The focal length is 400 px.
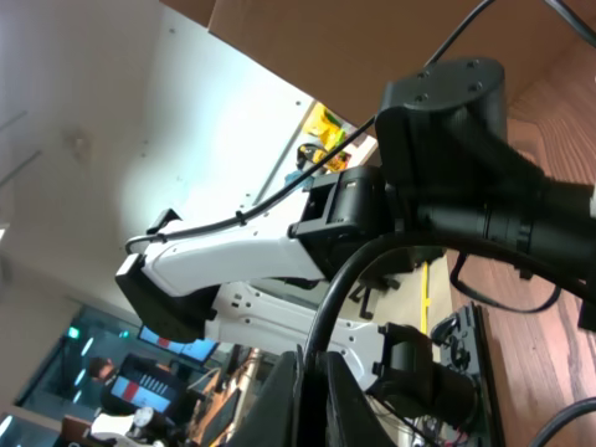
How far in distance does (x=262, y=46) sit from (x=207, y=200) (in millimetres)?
2285

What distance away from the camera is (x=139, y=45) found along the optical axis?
7.768 ft

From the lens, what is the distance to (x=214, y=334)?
1.394ft

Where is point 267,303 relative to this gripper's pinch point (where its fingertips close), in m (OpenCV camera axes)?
(-0.036, 0.053, 0.349)

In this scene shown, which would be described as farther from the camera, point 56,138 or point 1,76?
point 56,138

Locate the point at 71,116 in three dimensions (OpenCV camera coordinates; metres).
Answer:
(-1.524, -0.725, 2.759)

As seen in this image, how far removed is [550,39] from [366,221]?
0.652 metres

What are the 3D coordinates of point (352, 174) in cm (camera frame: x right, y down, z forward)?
(4.1, -3.7, 30.1)

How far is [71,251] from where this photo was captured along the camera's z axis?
3583mm

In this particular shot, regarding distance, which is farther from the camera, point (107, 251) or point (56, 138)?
point (107, 251)

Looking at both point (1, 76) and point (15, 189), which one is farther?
point (15, 189)

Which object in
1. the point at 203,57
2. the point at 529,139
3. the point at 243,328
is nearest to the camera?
the point at 243,328

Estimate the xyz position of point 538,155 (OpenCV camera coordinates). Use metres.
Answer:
(0.380, -0.107, 0.617)

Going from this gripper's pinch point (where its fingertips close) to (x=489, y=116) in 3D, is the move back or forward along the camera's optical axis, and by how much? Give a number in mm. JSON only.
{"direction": "forward", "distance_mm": 110}

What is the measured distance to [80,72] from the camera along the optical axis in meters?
2.546

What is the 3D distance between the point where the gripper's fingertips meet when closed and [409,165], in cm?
17.2

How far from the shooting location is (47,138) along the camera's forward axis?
2912mm

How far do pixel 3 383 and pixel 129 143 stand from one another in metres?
2.537

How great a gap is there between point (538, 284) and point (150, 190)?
292.6 cm

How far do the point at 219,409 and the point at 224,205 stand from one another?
1614mm

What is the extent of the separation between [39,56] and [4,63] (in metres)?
0.269

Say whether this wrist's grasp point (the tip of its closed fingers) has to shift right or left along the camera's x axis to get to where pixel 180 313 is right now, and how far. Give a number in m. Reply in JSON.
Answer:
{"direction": "left", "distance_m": 0.118}

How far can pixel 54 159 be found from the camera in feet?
9.909

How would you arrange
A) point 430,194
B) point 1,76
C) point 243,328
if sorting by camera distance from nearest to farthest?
point 430,194, point 243,328, point 1,76

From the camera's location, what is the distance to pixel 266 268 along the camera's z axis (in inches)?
12.70

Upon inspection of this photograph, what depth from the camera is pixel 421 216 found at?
0.263m

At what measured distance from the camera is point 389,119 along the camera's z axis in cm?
22.7
